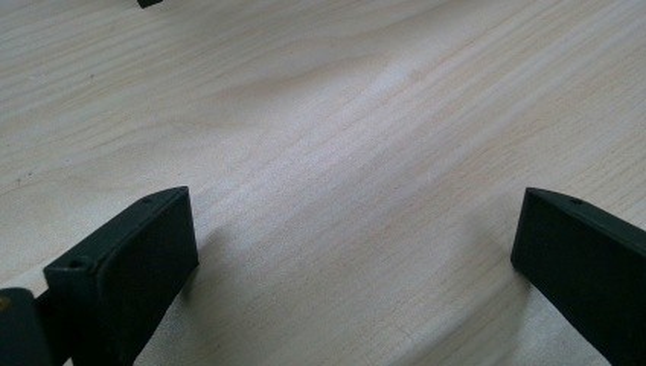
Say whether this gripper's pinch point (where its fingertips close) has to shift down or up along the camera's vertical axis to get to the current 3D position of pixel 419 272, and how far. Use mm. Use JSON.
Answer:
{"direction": "down", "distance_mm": 19}

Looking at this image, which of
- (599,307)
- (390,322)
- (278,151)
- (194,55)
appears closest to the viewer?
(599,307)

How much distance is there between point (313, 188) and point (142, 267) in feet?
0.19

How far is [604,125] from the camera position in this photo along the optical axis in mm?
119

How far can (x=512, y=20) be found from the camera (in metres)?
0.14

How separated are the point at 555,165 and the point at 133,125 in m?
0.15

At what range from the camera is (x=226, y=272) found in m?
0.10

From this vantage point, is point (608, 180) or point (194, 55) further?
point (194, 55)

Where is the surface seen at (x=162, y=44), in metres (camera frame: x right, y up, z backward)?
(-0.069, 0.059, -0.140)

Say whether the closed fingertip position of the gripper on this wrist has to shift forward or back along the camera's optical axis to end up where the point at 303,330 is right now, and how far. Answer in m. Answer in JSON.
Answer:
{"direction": "back", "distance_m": 0.022}

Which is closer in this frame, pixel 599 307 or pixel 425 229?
pixel 599 307

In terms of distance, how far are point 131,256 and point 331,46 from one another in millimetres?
112

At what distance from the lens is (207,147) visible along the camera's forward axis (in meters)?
0.12

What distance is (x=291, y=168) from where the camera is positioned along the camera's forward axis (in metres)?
0.11

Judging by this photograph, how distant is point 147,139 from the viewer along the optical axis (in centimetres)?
11.9

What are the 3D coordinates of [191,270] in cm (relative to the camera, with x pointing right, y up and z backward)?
(-3.8, -2.5, -9.4)

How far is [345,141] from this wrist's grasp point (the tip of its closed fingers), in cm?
2.3

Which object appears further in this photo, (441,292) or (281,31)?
(281,31)

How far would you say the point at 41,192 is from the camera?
11.1 cm

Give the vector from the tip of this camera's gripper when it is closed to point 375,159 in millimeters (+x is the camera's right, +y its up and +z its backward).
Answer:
(8, 16, -1)

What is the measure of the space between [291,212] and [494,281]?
0.06 meters

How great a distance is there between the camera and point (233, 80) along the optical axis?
0.430 ft

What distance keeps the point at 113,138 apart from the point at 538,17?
182mm

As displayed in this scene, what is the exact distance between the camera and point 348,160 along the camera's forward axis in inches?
4.51

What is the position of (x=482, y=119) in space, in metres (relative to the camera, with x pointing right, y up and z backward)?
(0.058, 0.023, -0.121)

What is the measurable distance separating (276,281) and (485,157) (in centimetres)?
8.1

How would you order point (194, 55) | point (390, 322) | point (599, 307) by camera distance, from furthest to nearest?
1. point (194, 55)
2. point (390, 322)
3. point (599, 307)
